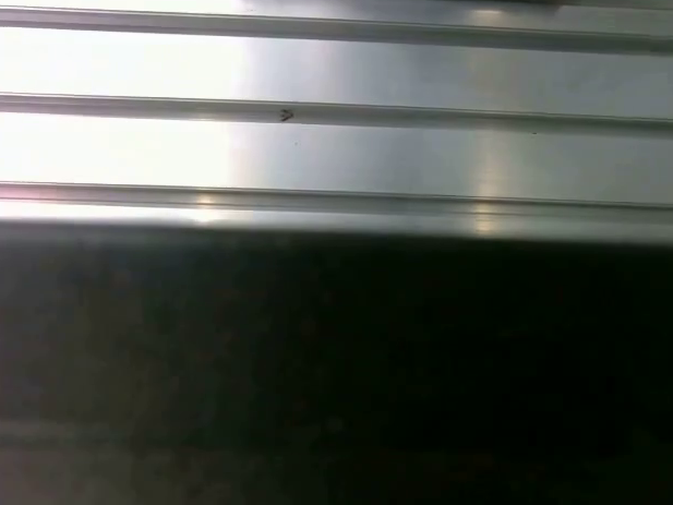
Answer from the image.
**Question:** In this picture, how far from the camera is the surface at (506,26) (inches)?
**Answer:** 8in

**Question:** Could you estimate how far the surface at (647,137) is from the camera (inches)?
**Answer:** 8in

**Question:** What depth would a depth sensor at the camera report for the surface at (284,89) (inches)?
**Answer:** 8in

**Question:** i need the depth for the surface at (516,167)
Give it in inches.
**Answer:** 8in

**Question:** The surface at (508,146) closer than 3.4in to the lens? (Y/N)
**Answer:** N

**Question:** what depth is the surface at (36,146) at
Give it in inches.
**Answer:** 7in

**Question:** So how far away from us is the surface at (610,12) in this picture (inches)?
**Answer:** 8in

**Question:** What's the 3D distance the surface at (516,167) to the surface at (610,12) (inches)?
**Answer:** 3in

